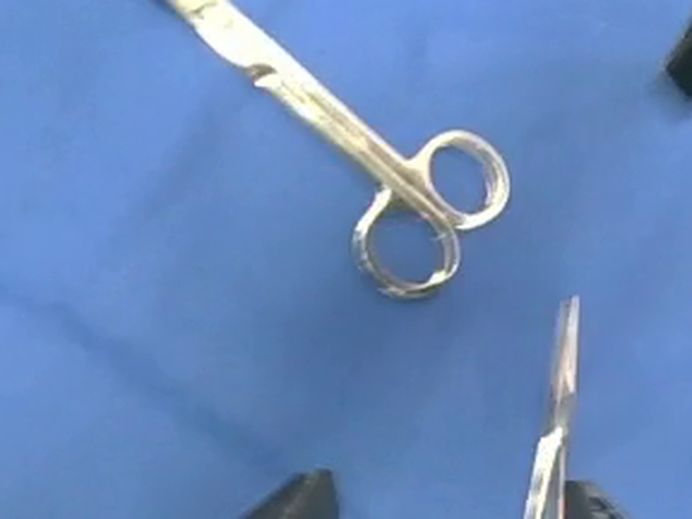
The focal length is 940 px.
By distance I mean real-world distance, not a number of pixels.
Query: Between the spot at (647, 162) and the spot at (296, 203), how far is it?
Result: 11.2 cm.
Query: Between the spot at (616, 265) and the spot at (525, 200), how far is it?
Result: 3.4 cm.
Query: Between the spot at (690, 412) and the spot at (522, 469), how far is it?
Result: 5.9 cm.
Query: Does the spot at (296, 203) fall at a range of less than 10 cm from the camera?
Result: Nope.
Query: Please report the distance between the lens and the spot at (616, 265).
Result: 27.3 cm.
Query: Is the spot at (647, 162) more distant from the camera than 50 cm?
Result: Nope.
